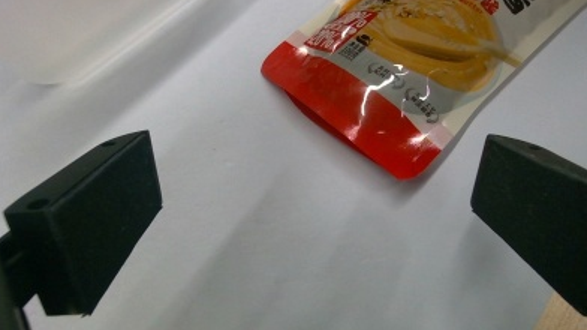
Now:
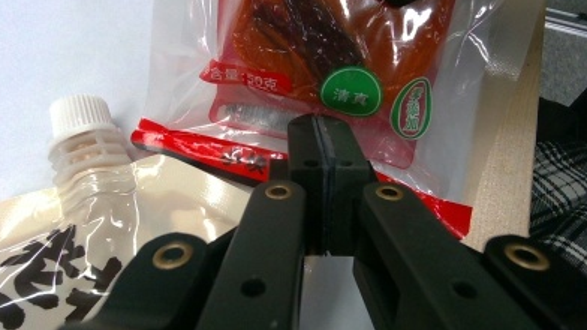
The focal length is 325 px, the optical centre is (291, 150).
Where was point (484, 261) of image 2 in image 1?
on the gripper
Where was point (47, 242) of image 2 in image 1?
out of view
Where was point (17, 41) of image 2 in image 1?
out of view
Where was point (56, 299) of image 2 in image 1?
out of view
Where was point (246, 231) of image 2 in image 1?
on the gripper
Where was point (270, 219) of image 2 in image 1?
on the gripper
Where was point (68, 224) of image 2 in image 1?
out of view
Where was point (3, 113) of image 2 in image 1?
out of view
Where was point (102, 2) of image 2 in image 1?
out of view
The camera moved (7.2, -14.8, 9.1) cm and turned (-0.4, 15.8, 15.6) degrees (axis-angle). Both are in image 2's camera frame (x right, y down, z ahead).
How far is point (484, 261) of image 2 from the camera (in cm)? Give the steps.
Same point in image 1: it moves with the camera, so can't triangulate
Estimated depth ≈ 6.0 cm
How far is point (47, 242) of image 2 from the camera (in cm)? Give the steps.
Same point in image 1: out of view, so can't triangulate
Estimated depth ≈ 9.1 cm
